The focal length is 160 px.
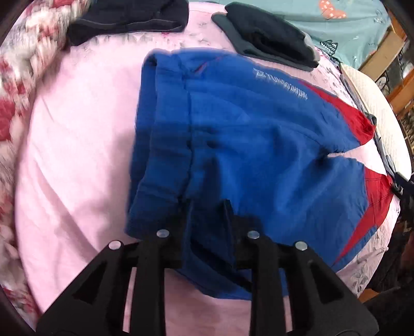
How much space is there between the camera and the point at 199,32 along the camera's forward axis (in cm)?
24.3

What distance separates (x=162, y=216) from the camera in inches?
4.15

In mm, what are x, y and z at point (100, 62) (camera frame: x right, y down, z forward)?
(-162, -157, 165)

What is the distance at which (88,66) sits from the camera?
0.521 feet

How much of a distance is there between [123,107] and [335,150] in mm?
295

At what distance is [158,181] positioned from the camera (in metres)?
0.109

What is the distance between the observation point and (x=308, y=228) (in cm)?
13.2

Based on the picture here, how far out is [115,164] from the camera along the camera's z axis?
0.129 meters

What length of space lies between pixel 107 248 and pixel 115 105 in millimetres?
150

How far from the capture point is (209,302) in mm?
104

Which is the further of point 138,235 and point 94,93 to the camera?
point 94,93

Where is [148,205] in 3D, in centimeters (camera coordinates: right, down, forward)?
(-4.1, 2.8, 10.5)

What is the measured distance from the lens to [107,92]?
6.05 inches

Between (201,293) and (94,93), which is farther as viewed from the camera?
(94,93)

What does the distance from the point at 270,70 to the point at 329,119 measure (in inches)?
5.49

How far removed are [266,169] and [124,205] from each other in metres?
0.129

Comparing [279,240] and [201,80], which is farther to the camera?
[201,80]
